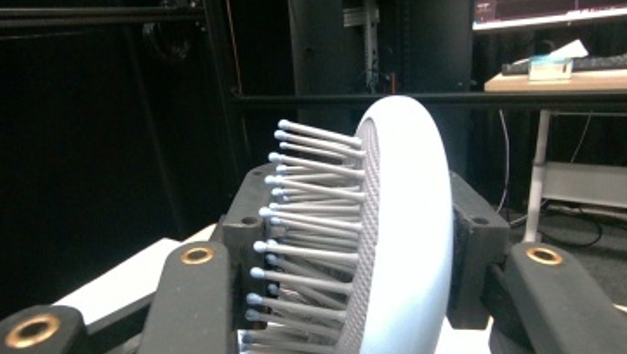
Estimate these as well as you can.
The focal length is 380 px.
Input: Which of the spot at (127, 65) and the spot at (396, 264) is at the greater distance from the camera?
Output: the spot at (127, 65)
Input: How far apart are the spot at (501, 316) and the spot at (396, 264) in real space, point to point?
Output: about 1 inch
Input: In terms of distance to the camera, which is greater: the spot at (110, 247) or the spot at (422, 129)?
Output: the spot at (110, 247)
Input: The spot at (501, 316) — depth?
Output: about 3 inches
Input: I'd like the distance from the camera to the spot at (310, 209).
Output: about 4 inches
Input: Tell me the distance between the camera and the spot at (320, 245).
Output: about 3 inches
Input: In three-dimensional space, how far apart are the spot at (110, 247) and the spot at (127, 65)?
Output: about 23 inches
